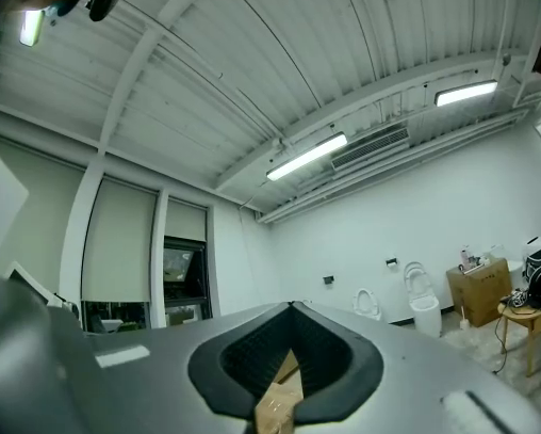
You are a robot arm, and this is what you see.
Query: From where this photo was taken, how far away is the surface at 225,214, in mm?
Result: Roughly 2889 mm from the viewpoint.
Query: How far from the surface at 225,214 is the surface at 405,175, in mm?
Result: Around 3313 mm.
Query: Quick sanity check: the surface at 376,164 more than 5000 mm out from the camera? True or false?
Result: false
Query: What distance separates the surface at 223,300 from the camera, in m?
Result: 2.159 m or so.
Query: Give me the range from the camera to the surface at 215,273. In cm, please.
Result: 227.8 cm, roughly.
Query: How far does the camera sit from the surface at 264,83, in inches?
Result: That's 54.1 in.
